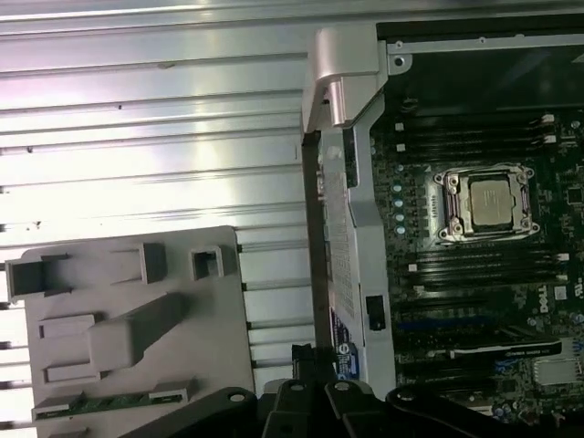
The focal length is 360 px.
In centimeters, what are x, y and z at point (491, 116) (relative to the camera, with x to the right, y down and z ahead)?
(20.1, -10.8, 36.0)

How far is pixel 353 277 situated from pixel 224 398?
0.418 ft

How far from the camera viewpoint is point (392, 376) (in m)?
0.201

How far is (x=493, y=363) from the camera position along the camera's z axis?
13.68 inches

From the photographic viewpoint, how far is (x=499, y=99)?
1.092 ft

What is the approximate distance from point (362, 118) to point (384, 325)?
12.4 centimetres

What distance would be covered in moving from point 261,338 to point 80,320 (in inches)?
6.95

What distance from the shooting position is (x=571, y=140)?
364 millimetres

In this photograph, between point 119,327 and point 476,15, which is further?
point 476,15

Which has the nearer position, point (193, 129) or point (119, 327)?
point (119, 327)

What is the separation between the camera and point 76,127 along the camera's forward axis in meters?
0.372

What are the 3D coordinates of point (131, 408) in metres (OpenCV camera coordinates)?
(-0.150, 0.173, 0.334)

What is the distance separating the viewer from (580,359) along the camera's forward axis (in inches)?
13.96

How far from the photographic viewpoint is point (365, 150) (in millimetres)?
222

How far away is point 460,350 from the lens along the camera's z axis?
287mm

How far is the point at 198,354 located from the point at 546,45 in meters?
0.371

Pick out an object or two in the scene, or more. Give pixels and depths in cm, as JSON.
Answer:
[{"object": "grey fixture tray", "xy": [220, 302], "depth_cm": 36.2}, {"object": "case wall", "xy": [342, 182], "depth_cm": 23.0}]

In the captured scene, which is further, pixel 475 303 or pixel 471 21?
pixel 475 303
